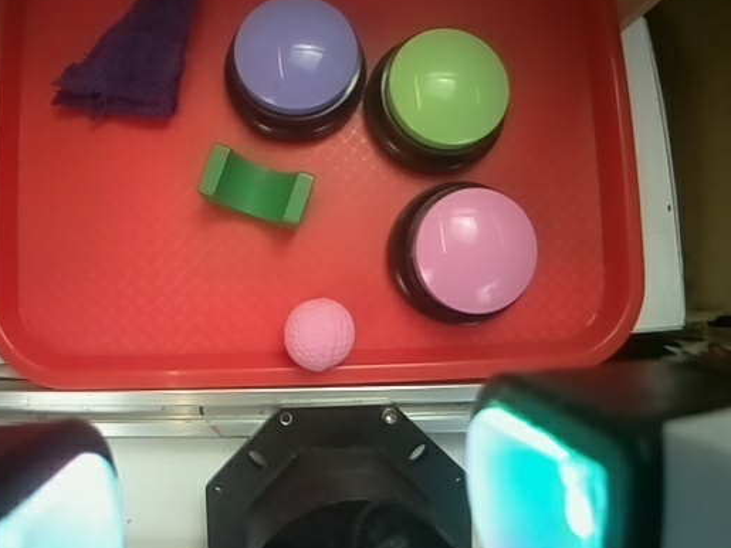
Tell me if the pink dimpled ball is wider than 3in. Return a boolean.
False
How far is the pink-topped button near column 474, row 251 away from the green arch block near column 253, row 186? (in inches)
Approximately 5.5in.
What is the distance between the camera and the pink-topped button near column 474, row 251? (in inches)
Approximately 10.8in.
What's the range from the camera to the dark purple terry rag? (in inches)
Approximately 11.4in.
